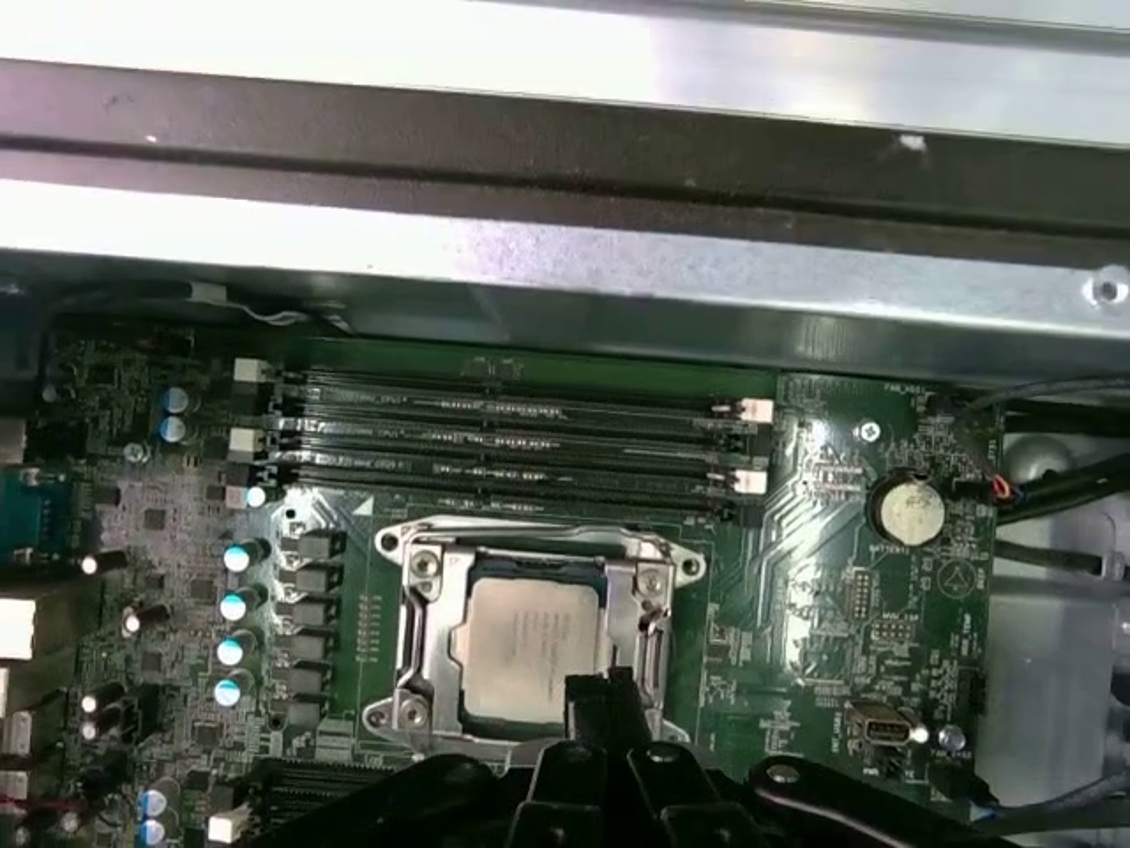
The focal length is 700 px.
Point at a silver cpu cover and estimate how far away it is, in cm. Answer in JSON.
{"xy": [516, 608], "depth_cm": 21.1}
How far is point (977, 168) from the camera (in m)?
0.068
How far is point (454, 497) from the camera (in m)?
0.218
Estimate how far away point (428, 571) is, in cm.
21.3
